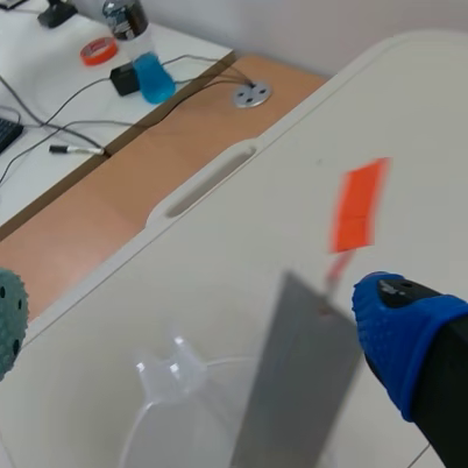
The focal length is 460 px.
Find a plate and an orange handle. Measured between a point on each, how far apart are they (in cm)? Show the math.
Plate: pixel (296, 396), depth ≈ 18.2 cm
Orange handle: pixel (359, 206), depth ≈ 35.0 cm
Difference in the image plane ≈ 12.5 cm
Depth difference = 35.0 - 18.2 = 16.8 cm
Total distance = √(difference in the image plane² + depth difference²) = √(12.5² + 16.8²) = 20.9 cm
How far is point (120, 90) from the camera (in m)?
0.956
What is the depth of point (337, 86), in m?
0.435
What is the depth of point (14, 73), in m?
1.198
